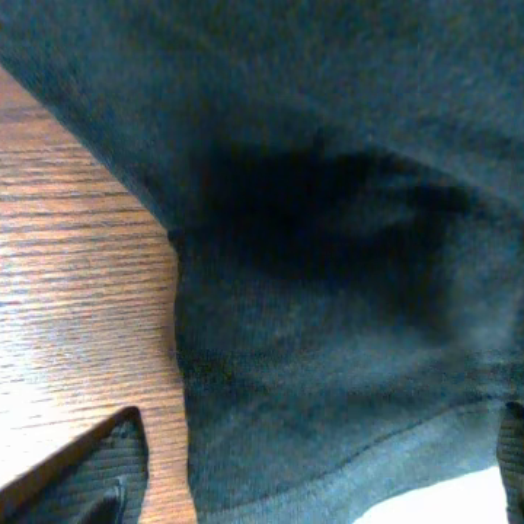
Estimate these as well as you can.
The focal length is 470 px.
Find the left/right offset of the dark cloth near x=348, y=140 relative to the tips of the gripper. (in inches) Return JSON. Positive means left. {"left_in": -0.2}
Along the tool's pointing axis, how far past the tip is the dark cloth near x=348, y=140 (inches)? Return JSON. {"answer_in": 0.5}
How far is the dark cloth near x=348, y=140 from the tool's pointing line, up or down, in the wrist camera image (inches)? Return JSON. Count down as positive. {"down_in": -2.2}
